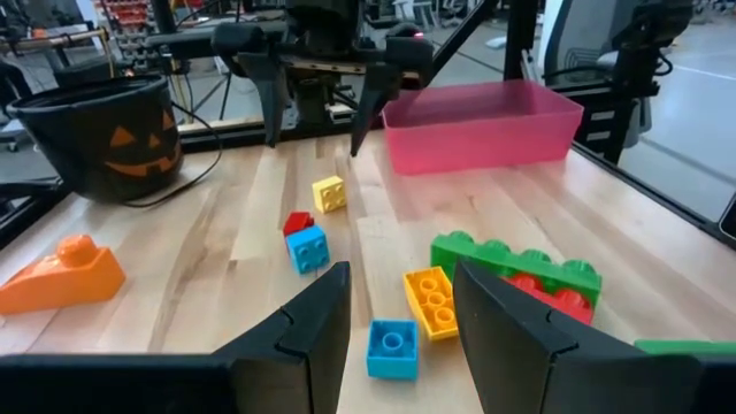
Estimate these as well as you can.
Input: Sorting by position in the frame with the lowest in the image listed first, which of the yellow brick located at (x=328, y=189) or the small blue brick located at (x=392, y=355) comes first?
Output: the small blue brick
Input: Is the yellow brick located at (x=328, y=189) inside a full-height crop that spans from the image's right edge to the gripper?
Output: no
